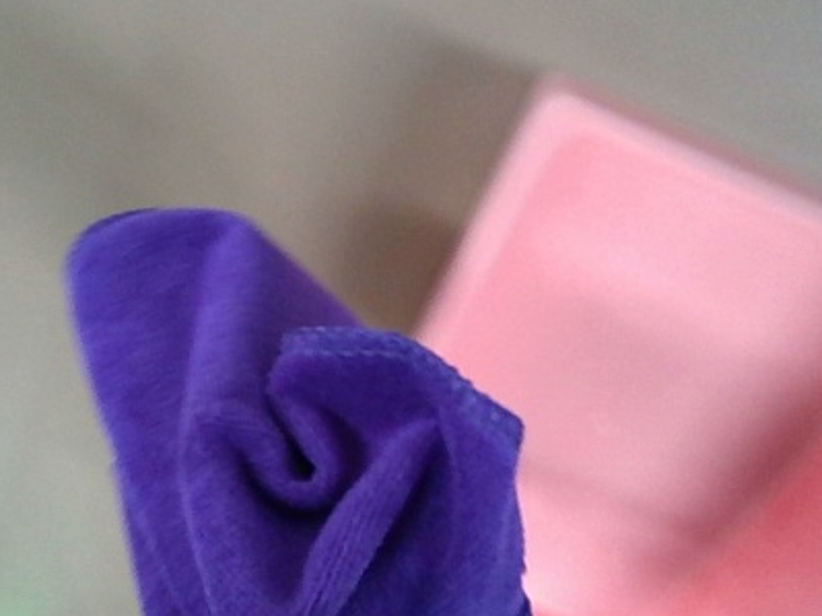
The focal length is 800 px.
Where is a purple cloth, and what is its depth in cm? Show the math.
Location: (314, 468)
Edge pixels: (127, 520), (520, 429)
Size in pixels = sqrt((520 - 127)**2 + (520 - 429)**2) = 403 px
Actual size ~ 8.2 cm
Depth = focal length * actual size / size in pixels = 800 * 8.2 / 403 = 16.3 cm
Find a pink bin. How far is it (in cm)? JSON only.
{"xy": [730, 361], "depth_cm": 40.5}
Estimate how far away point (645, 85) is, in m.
0.345
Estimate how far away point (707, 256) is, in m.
0.378
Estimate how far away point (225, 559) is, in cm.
14.1
